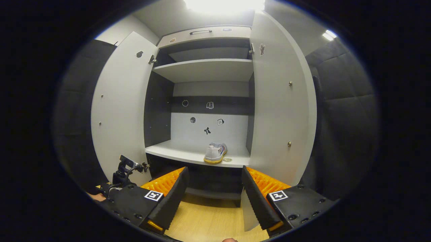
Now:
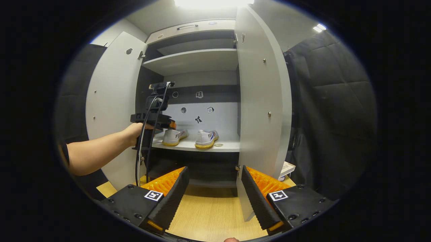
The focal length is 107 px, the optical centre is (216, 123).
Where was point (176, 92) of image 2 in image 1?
[186, 101]
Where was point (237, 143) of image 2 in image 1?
[246, 159]
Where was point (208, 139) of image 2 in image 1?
[218, 155]
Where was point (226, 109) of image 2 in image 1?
[236, 121]
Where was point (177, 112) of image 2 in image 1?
[186, 122]
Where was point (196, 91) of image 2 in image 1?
[206, 101]
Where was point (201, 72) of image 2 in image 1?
[213, 81]
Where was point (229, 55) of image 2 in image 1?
[243, 66]
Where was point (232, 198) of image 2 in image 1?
[234, 209]
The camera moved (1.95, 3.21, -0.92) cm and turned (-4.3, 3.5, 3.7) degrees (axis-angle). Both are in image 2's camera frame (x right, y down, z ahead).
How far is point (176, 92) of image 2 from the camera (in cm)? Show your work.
In image 1: (186, 101)
Lens distortion: too large to triangulate
Estimated depth ≈ 63.7 cm
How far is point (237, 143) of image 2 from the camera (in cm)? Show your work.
In image 1: (246, 159)
Lens distortion: too large to triangulate
Estimated depth ≈ 43.0 cm
